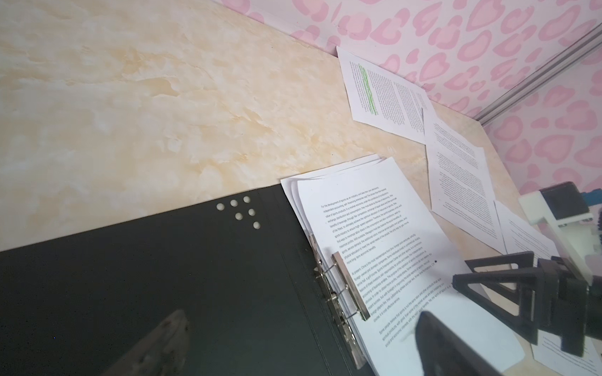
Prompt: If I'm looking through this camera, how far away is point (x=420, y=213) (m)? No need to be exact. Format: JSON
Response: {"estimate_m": 0.40}

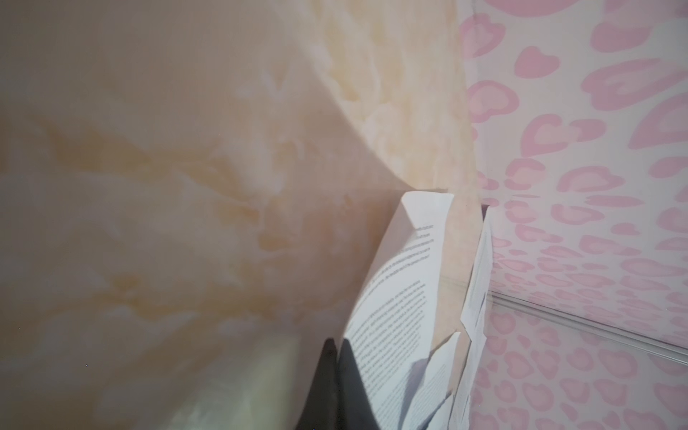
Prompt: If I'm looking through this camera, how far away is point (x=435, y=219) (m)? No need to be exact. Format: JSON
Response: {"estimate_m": 0.22}

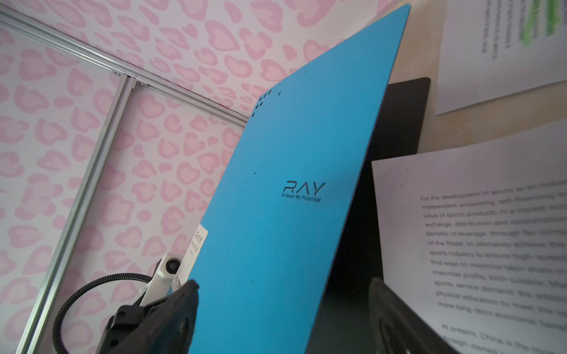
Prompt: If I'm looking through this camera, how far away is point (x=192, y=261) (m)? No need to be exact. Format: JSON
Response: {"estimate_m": 0.24}

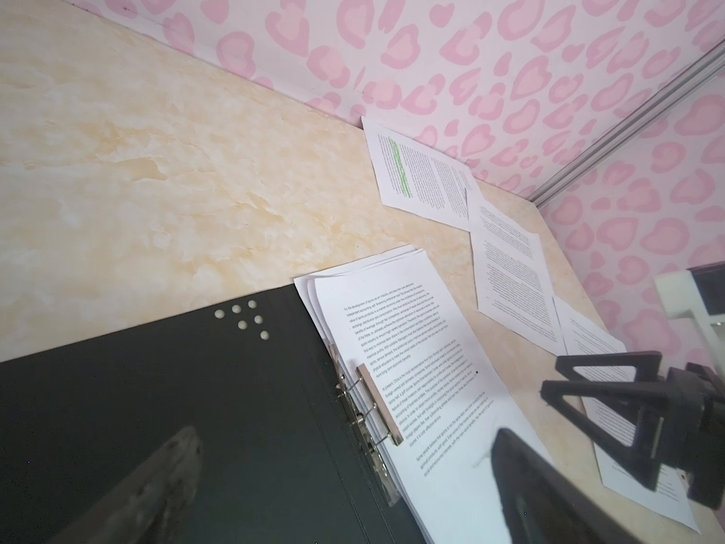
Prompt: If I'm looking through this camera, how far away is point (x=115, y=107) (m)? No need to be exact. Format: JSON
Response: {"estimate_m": 0.30}

